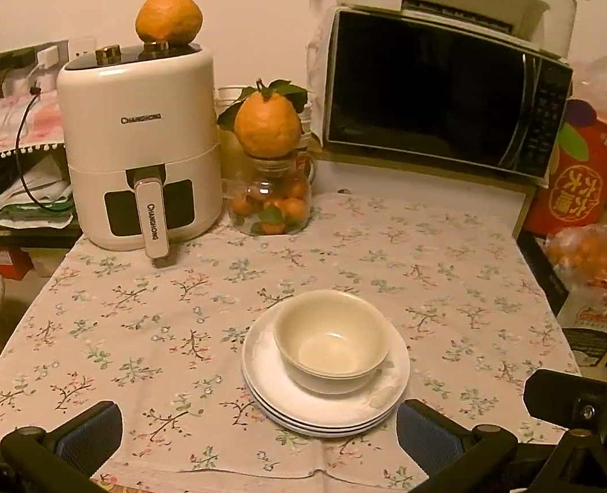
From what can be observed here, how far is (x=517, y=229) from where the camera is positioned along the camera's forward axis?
0.84m

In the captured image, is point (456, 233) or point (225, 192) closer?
point (225, 192)

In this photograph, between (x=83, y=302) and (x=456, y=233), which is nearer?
(x=83, y=302)

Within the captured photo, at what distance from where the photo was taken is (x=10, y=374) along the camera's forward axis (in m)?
0.38

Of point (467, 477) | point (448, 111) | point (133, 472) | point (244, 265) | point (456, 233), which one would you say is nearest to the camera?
point (467, 477)

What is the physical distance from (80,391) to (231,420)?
167 mm

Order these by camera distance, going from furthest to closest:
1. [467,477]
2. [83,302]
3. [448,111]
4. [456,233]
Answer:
[456,233]
[448,111]
[83,302]
[467,477]

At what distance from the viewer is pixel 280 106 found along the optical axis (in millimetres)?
562

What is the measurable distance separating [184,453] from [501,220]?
751mm

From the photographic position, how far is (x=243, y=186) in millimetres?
615

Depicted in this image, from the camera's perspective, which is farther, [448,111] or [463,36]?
[448,111]

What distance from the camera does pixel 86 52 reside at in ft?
2.87

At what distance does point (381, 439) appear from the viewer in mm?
377

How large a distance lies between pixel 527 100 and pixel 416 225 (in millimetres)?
311

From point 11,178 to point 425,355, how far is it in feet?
3.04

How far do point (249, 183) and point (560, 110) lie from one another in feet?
1.90

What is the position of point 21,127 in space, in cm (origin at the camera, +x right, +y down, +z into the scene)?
(-60.2, -28.5, 75.4)

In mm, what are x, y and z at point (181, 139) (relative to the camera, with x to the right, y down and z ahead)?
(-158, -145, 534)

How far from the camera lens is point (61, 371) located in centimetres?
39.7

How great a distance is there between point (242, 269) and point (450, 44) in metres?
0.49

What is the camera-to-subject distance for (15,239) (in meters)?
0.86

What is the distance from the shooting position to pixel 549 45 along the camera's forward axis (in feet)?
1.93

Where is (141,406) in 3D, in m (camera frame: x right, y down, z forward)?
(-0.162, 0.158, 0.379)
